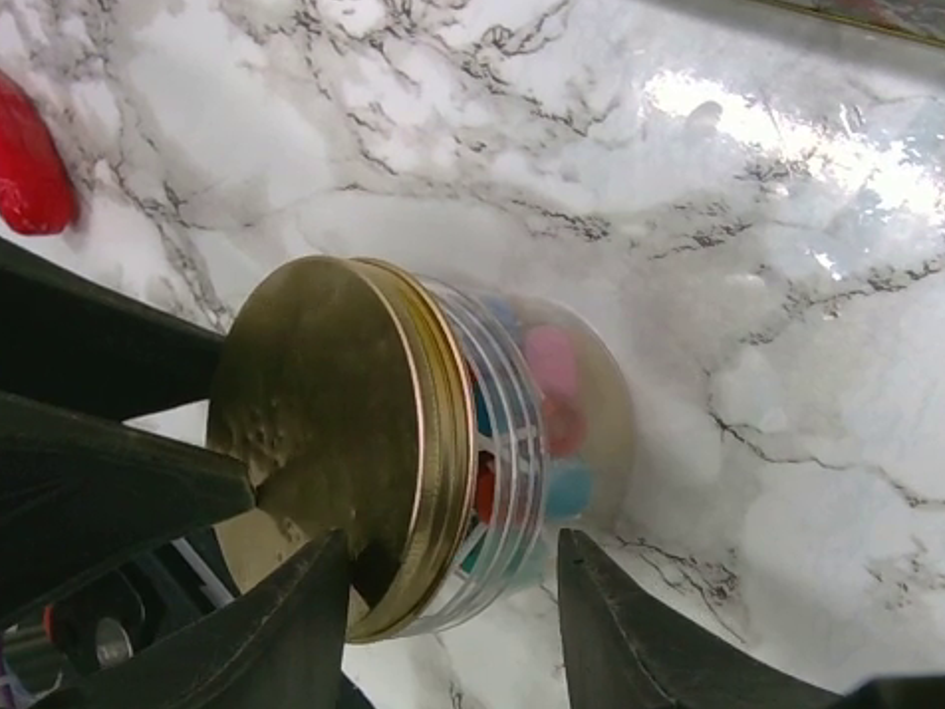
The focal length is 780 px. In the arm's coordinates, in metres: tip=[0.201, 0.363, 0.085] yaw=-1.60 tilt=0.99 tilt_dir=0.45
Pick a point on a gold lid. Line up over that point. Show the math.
Gold lid: pixel (340, 396)
Going straight down, the gripper lands at: (452, 552)
Gap right in the image ≈ -0.021 m
Gap up in the image ≈ 0.030 m
Image right, in the arm's axes = (cos(yaw), sin(yaw)) = (cos(-1.60), sin(-1.60)) = (-0.029, -1.000)
Image up, in the arm's axes = (-sin(yaw), cos(yaw)) = (1.000, -0.029)
Move = gap right * image right + gap up * image up = -0.021 * (-0.029, -1.000) + 0.030 * (1.000, -0.029) = (0.031, 0.020) m
New position = tip + move = (0.201, 0.363) + (0.031, 0.020) = (0.232, 0.383) m
Length of the move = sqrt(0.031^2 + 0.020^2) = 0.037 m
Lined up already (within 0.02 m)? 0.037 >= 0.02, so no
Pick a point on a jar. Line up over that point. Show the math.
Jar: pixel (445, 424)
Going straight down, the gripper lands at: (452, 552)
Gap right in the image ≈ 0.002 m
Gap up in the image ≈ 0.024 m
Image right, in the arm's axes = (cos(yaw), sin(yaw)) = (cos(-1.60), sin(-1.60)) = (-0.029, -1.000)
Image up, in the arm's axes = (-sin(yaw), cos(yaw)) = (1.000, -0.029)
Move = gap right * image right + gap up * image up = 0.002 * (-0.029, -1.000) + 0.024 * (1.000, -0.029) = (0.024, -0.003) m
New position = tip + move = (0.201, 0.363) + (0.024, -0.003) = (0.225, 0.360) m
Length of the move = sqrt(0.024^2 + (-0.003)^2) = 0.024 m
Lined up already (within 0.02 m)? 0.024 >= 0.02, so no
